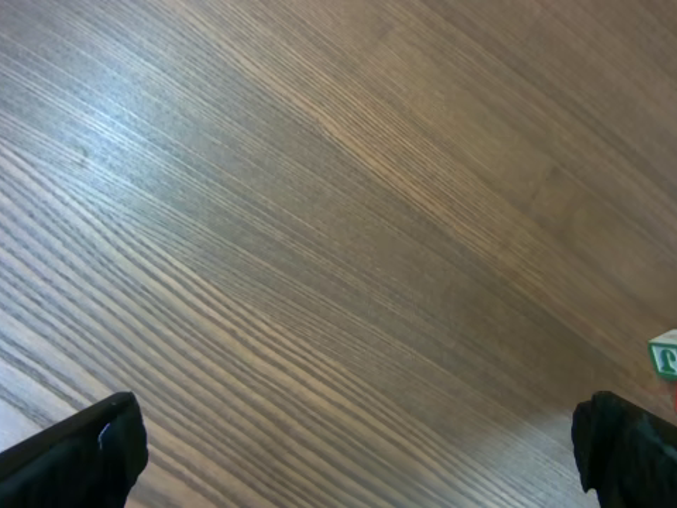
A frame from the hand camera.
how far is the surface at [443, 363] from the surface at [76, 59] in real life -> 300 mm
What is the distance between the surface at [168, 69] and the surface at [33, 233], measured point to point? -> 125 mm
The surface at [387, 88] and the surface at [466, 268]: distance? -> 141 mm
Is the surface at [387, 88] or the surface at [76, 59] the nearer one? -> the surface at [76, 59]
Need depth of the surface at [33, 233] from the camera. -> 266 mm
